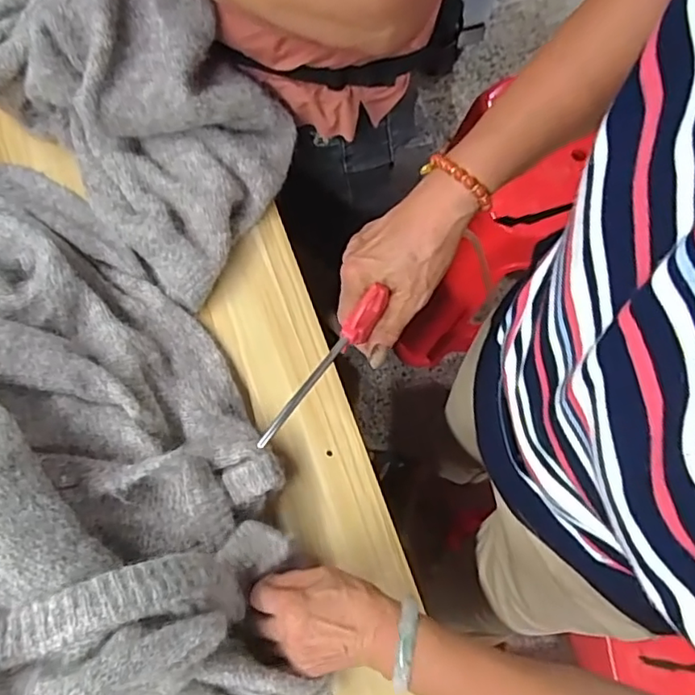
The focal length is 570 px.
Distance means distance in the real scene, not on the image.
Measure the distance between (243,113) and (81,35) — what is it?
0.171 metres

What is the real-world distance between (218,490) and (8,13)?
536 mm

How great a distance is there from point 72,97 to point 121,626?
52.0 centimetres

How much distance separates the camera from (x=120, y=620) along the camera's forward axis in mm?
361

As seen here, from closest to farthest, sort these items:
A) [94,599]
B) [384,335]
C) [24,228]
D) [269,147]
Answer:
[94,599] < [384,335] < [24,228] < [269,147]

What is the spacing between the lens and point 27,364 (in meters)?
0.458

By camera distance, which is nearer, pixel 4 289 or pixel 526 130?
pixel 526 130

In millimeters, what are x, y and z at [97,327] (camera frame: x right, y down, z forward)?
(-249, -18, 537)

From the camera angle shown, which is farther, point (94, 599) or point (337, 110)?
point (337, 110)

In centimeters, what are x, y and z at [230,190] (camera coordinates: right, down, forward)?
(-13.2, -16.8, 61.8)

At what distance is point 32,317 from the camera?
1.686 feet

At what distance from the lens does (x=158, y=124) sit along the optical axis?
0.596 metres

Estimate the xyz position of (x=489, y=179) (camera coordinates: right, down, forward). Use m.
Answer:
(0.093, -0.112, 0.409)

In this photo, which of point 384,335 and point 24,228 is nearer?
point 384,335

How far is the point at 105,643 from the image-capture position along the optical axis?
0.353 m

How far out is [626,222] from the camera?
10.69 inches

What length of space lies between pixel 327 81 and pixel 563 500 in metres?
0.500

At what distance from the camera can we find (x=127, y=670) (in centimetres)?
34.3

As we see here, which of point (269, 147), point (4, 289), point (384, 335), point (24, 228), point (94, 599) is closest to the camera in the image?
point (94, 599)

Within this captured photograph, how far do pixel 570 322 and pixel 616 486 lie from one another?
0.087m

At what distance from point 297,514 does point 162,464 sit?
157 millimetres

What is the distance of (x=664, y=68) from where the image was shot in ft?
0.841

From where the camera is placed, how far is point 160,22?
559 mm
